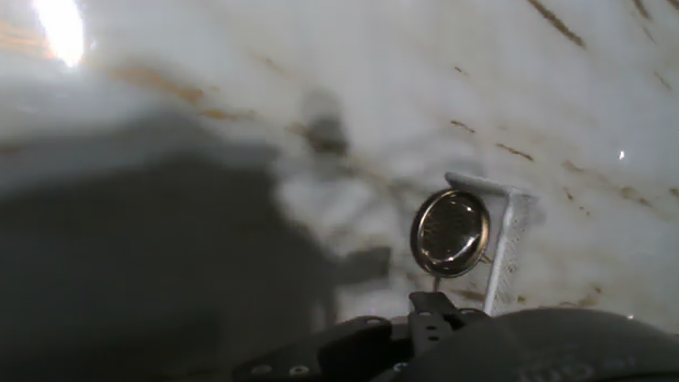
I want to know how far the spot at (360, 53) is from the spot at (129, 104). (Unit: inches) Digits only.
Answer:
4.7
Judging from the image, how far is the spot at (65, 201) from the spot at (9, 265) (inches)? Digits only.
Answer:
1.3
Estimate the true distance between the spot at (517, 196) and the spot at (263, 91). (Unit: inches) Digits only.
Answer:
7.3
